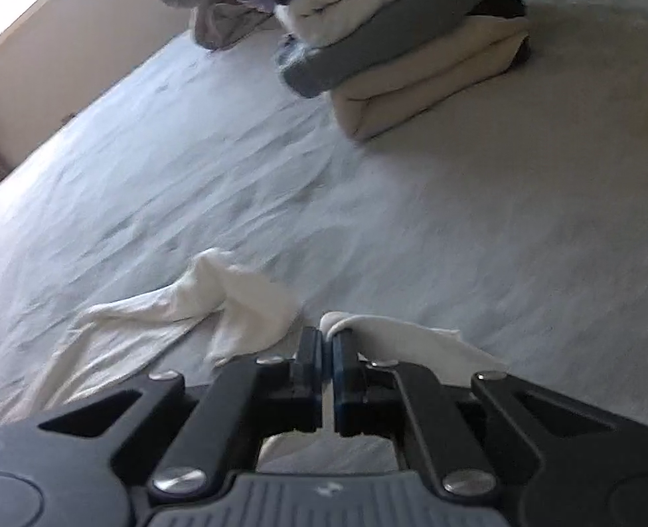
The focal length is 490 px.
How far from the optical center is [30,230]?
0.82m

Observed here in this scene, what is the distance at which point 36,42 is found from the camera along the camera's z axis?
2083mm

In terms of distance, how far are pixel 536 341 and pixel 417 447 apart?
169 millimetres

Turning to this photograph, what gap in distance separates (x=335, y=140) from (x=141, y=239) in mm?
241

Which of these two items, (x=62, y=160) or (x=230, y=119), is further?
(x=62, y=160)

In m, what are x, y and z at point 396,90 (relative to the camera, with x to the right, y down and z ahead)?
(0.060, -0.141, 0.386)

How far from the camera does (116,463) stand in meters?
0.06

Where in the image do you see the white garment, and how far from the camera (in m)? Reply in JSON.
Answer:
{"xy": [230, 310], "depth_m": 0.354}

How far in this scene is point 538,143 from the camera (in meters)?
0.30

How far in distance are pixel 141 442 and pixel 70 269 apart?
0.59m

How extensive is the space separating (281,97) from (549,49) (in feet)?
1.05

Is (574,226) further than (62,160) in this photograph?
No

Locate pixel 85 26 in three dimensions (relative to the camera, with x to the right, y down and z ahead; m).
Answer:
(-1.239, -1.192, 2.122)

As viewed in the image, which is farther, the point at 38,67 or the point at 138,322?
the point at 38,67

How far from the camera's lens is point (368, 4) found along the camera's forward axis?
1.128ft

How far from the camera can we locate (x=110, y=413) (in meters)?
0.08

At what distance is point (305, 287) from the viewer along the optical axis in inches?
13.09

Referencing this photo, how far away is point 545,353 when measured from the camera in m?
0.21
